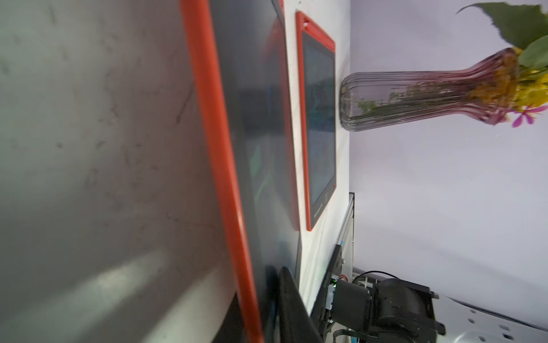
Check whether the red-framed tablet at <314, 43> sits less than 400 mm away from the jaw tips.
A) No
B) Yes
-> B
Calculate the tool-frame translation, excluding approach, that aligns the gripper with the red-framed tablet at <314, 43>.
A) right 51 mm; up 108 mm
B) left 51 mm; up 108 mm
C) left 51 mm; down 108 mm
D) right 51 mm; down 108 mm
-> A
